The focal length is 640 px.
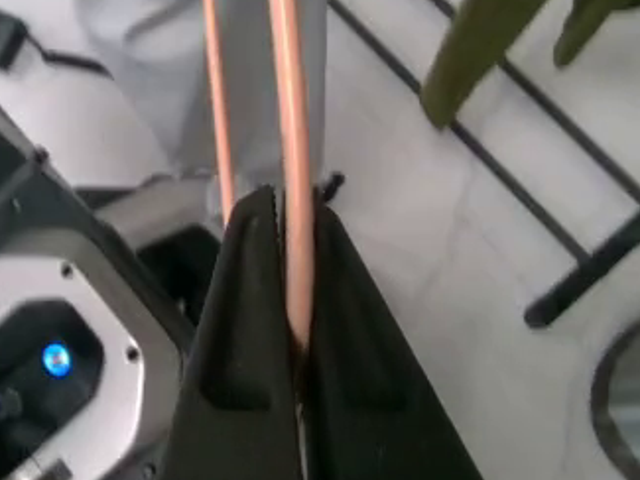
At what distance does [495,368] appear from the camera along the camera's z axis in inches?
42.80

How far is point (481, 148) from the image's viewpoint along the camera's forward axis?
114.3 centimetres

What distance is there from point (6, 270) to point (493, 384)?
897mm

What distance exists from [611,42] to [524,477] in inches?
29.75

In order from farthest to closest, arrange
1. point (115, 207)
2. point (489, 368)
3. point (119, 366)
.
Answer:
point (489, 368)
point (115, 207)
point (119, 366)

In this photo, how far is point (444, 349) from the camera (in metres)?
1.092

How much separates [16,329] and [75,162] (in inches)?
32.30

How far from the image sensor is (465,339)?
3.592 feet

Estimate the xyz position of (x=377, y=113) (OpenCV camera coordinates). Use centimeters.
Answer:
(9.8, -22.6, 115.2)

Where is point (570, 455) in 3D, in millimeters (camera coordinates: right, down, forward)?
(389, 339, 1066)

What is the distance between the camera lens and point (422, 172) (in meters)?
1.138

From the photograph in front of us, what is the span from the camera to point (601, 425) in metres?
1.009

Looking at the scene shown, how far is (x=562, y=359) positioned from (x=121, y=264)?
0.901m

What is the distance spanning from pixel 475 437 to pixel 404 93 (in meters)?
0.594

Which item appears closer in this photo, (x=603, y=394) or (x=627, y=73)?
(x=603, y=394)

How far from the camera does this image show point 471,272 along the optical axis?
1113 mm

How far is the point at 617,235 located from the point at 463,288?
0.257 m

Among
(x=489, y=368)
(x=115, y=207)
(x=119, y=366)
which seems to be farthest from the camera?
(x=489, y=368)

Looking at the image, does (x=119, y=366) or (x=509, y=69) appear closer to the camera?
(x=119, y=366)

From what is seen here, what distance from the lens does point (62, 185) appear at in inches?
14.65

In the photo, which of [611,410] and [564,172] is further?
[564,172]

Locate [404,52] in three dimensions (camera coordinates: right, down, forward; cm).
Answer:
(14.9, -33.9, 117.1)

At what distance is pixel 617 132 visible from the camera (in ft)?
3.795
